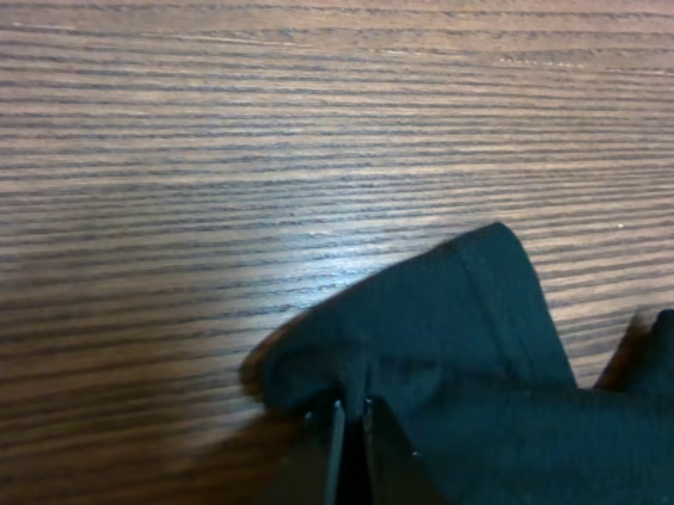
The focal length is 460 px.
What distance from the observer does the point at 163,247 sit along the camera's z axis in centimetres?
10.2

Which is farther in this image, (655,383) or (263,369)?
(655,383)

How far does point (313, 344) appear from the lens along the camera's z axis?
0.344 feet

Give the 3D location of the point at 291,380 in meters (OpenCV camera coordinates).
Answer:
(-0.010, 0.028, 0.099)

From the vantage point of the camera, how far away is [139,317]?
0.10 m

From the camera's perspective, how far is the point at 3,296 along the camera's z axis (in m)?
0.09

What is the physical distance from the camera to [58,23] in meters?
0.11

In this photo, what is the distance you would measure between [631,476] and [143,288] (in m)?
0.13

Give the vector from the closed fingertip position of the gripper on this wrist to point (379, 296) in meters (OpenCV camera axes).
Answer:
(0.008, -0.023, 0.017)

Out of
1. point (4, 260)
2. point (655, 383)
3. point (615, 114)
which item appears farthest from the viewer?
point (615, 114)

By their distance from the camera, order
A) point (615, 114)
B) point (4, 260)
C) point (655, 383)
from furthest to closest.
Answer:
point (615, 114) > point (655, 383) > point (4, 260)

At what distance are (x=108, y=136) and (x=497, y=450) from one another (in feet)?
0.39

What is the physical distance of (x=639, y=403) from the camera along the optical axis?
121 millimetres

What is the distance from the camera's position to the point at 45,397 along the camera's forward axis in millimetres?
91

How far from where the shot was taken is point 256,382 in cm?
10.1

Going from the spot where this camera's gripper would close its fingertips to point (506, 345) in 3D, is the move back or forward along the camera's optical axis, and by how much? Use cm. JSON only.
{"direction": "forward", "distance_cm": 2.2}

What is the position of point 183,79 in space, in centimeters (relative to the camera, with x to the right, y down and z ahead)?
(-3.7, -4.2, 11.2)

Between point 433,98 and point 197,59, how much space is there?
0.06m

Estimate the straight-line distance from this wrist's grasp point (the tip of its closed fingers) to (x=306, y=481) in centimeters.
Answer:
3.7

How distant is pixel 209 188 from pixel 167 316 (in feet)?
0.10

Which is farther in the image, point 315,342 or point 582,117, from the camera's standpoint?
point 582,117

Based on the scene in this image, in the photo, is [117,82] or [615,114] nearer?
[117,82]

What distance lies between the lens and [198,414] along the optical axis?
0.318 feet

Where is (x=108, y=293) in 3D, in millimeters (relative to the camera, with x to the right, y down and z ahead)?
(-48, 9, 98)

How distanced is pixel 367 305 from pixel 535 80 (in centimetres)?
9.0

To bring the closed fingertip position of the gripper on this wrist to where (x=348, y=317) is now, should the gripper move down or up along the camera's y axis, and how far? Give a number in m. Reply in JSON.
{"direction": "up", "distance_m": 0.018}

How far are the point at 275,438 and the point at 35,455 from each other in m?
0.05
